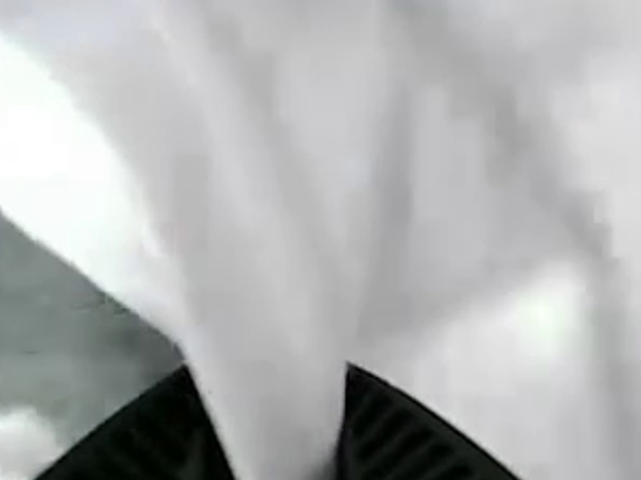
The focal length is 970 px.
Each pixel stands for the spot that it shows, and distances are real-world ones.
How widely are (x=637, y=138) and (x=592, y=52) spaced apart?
1.7 centimetres

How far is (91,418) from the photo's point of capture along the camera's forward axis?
0.195 meters

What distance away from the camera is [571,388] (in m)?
0.178

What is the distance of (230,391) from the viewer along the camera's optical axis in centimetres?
12.1

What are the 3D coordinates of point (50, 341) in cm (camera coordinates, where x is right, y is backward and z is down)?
(-5.2, -18.7, 1.9)

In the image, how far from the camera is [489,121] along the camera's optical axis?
0.523 ft

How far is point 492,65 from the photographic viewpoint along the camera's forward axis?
15.7cm

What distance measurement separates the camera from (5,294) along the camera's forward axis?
183mm

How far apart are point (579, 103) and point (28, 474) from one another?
130mm

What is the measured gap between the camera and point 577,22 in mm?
157

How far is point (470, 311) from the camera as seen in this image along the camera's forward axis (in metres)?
0.170

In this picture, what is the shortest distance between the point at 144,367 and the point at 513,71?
0.293 feet

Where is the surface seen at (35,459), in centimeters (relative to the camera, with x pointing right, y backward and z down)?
(-5.8, -19.9, 4.4)

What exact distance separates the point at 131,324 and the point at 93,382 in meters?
0.015

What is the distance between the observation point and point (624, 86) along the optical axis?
161mm

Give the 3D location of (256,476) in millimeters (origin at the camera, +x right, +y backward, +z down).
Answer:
(-8, -123, 30)
